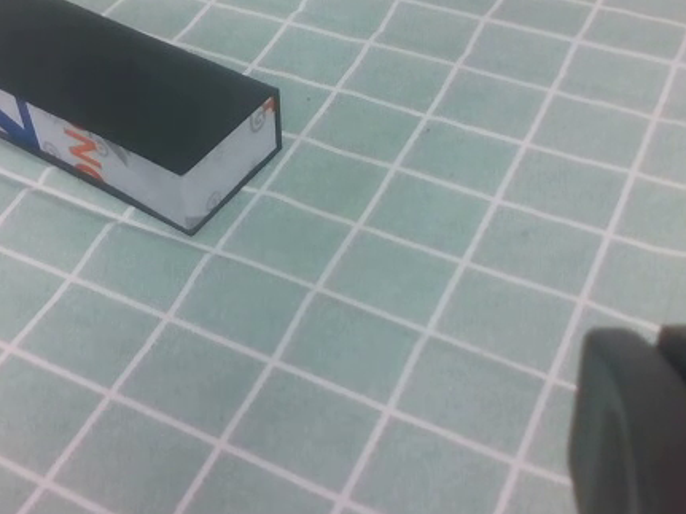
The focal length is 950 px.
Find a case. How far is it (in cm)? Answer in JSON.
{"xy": [97, 105], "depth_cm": 42.0}
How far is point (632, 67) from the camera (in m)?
0.472
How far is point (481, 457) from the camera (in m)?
0.332
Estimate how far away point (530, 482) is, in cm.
32.5
